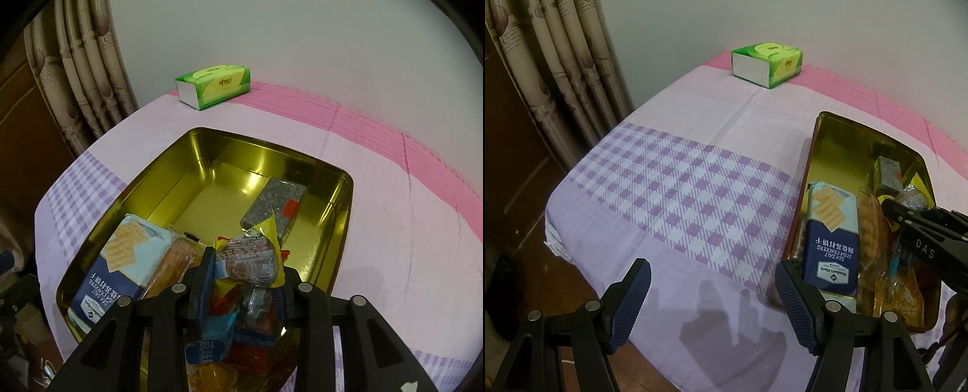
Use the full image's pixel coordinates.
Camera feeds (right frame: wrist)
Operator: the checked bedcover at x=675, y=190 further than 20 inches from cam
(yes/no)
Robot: no
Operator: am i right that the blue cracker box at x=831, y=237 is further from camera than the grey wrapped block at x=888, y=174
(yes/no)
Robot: no
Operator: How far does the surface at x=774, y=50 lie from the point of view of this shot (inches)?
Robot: I'd say 13.8 inches.
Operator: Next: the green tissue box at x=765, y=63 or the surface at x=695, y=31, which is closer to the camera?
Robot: Looks like the green tissue box at x=765, y=63.
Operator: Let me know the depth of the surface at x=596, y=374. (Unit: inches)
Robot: The depth is 1.4 inches.
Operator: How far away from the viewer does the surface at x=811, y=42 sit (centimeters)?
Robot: Around 40.1 centimeters.
